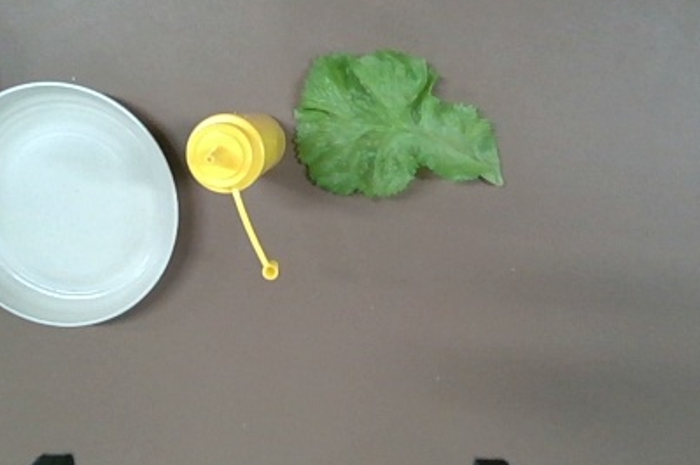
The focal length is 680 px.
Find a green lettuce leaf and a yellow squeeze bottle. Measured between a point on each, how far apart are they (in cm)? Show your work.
Green lettuce leaf: pixel (373, 121), depth: about 51.9 cm
Yellow squeeze bottle: pixel (233, 147), depth: about 39.0 cm
Gap in the image plane: about 9.6 cm
Depth gap = 51.9 - 39.0 = 12.9 cm
Total distance = sqrt(gap in the image plane^2 + depth gap^2) = sqrt(9.6^2 + 12.9^2) = 16.1 cm
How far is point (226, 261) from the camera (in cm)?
56.3
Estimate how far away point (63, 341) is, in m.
0.587
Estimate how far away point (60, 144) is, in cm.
54.6
